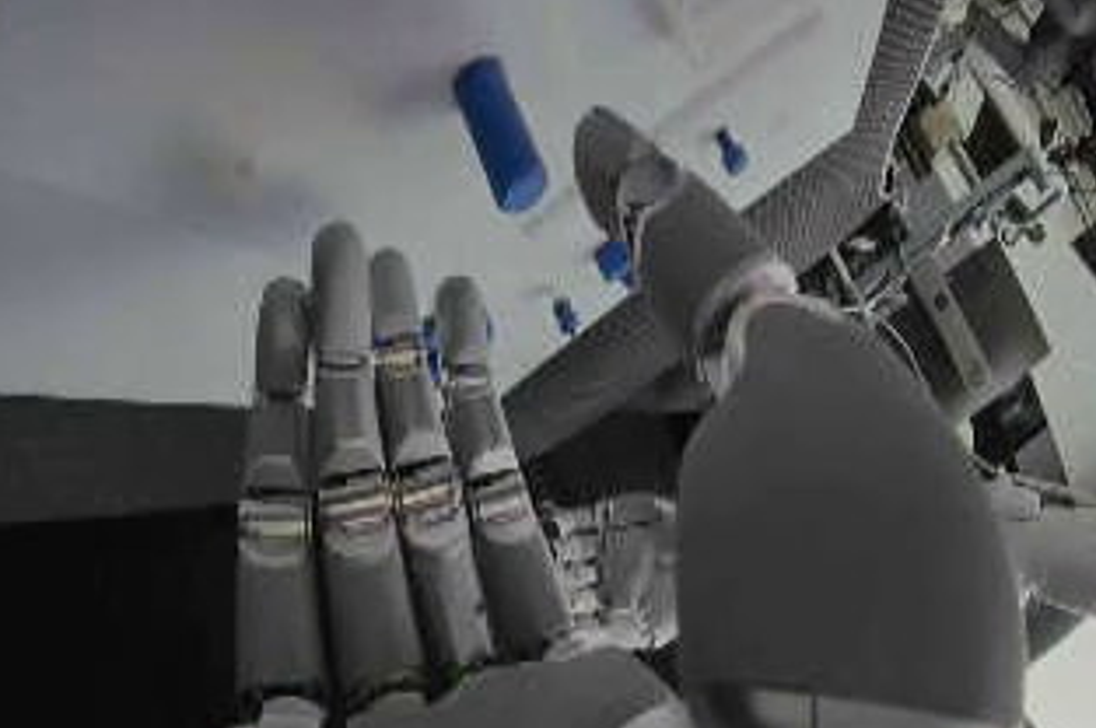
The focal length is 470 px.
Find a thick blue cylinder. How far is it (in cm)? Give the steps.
Location: (502, 138)
Opposite edges: (472, 60), (528, 207)
Size in pixels = √((528 - 472)² + (207 - 60)²) = 157 px
Real size ≈ 4.1 cm
Depth = focal length · real size / size in pixels = 470 · 4.1 / 157 = 12.3 cm
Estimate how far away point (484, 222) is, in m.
0.207
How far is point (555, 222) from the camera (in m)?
0.239
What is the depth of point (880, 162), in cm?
44.6
